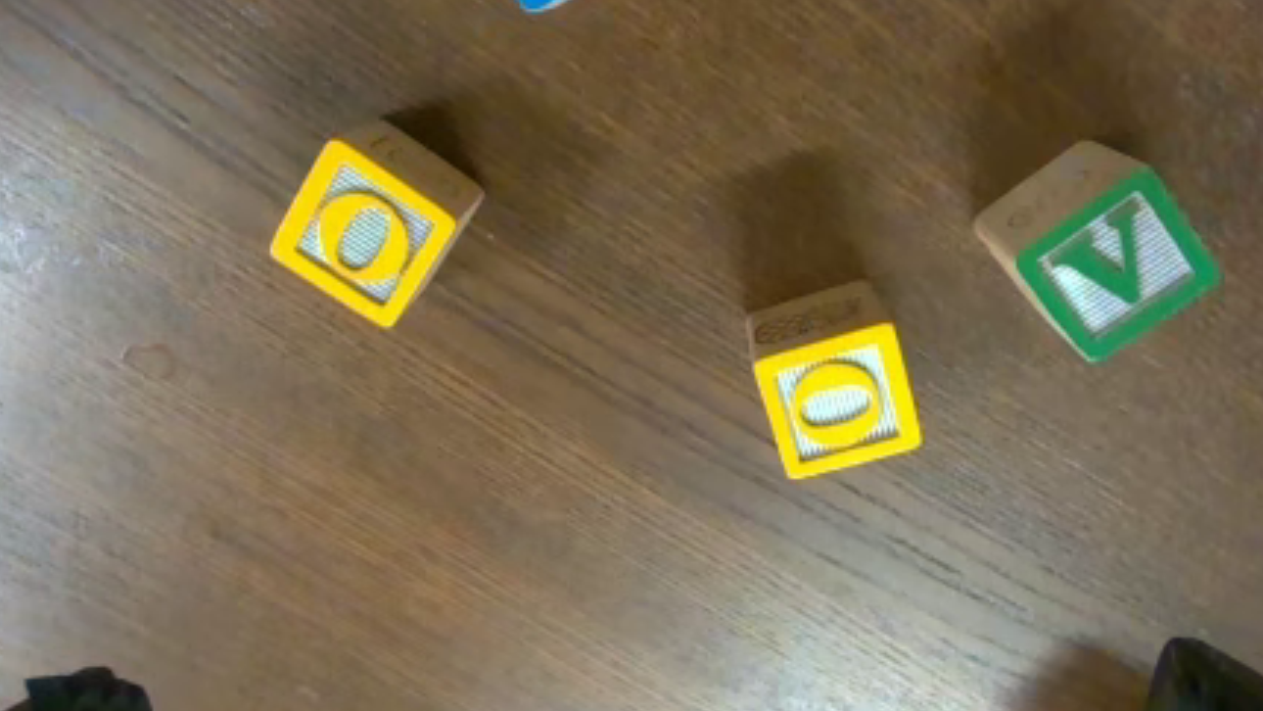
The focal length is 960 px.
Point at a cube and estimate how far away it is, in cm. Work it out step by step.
Pixel: (383, 207)
Edge pixels: (326, 290), (421, 148)
Size in the image = √((421 − 326)² + (290 − 148)²) = 171 px
True size ≈ 3.7 cm
Depth = focal length × true size / size in the image = 960 × 3.7 / 171 = 20.8 cm
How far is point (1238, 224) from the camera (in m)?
0.212
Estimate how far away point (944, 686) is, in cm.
26.7
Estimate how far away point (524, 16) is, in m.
0.206
